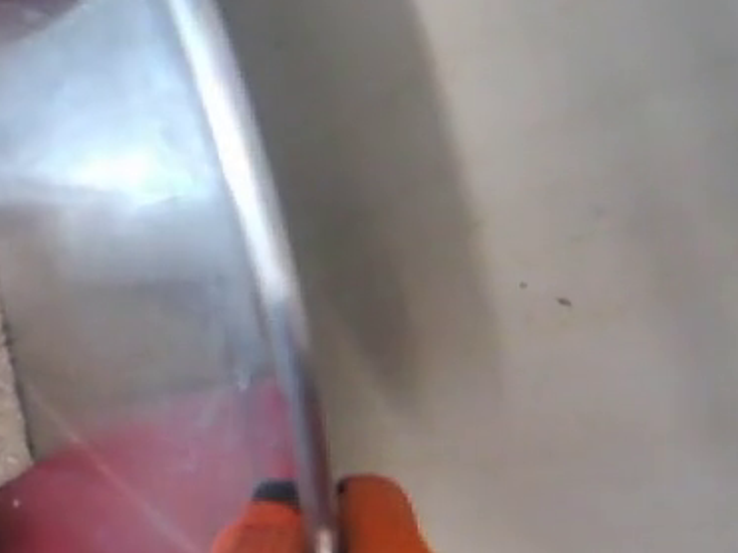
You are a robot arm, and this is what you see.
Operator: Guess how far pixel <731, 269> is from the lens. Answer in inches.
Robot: 4.5 inches
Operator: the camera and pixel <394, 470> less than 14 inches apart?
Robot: yes
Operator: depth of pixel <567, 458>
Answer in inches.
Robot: 5.3 inches
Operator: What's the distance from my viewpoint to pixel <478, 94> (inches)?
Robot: 4.9 inches
